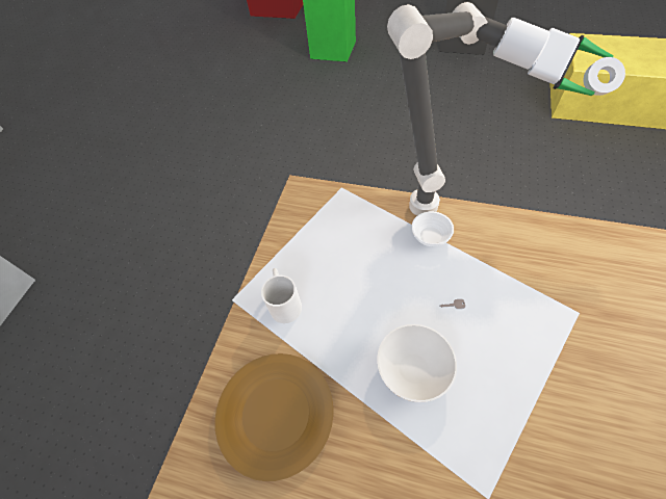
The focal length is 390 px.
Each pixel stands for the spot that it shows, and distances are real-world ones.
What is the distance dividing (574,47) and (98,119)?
96.42 inches

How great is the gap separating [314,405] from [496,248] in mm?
523

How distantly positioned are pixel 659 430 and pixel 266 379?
0.69 m

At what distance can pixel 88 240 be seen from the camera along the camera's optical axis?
1.79 m

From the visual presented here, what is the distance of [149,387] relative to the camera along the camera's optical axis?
54.97 inches

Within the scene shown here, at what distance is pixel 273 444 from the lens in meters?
0.69

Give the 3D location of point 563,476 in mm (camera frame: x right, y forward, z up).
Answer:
(375, 633, -370)

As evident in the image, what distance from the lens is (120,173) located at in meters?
2.03

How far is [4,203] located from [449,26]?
7.483 ft

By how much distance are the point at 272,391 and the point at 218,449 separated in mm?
133

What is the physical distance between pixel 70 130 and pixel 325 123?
148.9 centimetres

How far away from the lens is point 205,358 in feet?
4.72

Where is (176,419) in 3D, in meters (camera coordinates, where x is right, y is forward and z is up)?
(-0.535, 1.328, -0.581)

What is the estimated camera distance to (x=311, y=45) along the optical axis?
7.855ft

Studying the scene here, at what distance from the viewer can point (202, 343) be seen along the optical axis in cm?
147.3

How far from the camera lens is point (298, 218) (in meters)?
0.97

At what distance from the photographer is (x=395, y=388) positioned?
708mm

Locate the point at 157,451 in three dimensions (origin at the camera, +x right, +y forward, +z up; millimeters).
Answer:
(-576, 1277, -665)
